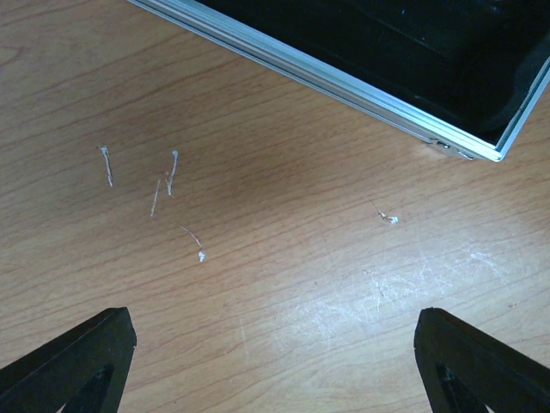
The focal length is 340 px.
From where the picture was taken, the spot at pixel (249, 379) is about 17.1cm away.
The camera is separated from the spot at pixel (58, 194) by 15.4cm.
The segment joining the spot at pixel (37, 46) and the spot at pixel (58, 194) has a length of 6.4cm.
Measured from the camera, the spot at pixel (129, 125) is 14.8cm away.
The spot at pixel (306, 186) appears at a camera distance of 15.3cm.
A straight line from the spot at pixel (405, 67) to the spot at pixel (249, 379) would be 16.3cm long.
